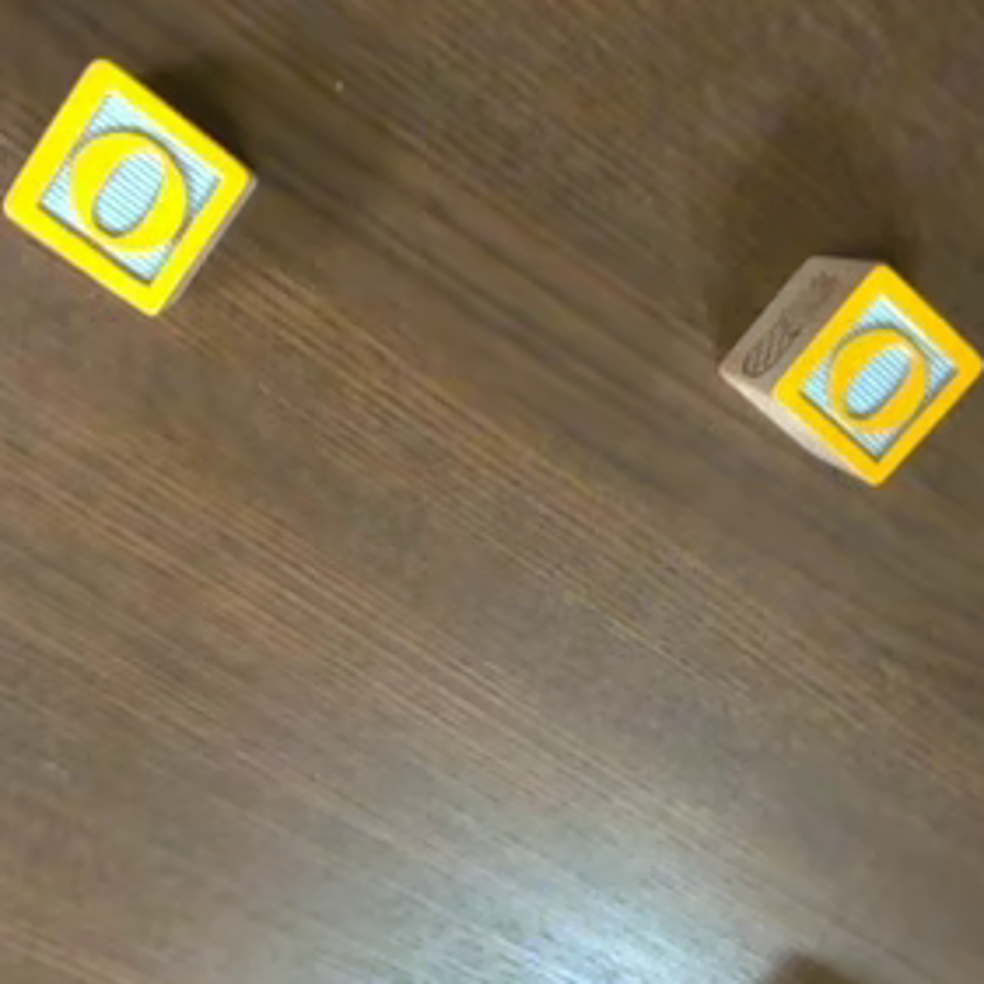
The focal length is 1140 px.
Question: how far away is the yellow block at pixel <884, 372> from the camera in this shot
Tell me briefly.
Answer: It's roughly 21.3 centimeters from the lens.

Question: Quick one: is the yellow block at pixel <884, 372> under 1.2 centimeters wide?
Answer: Nope

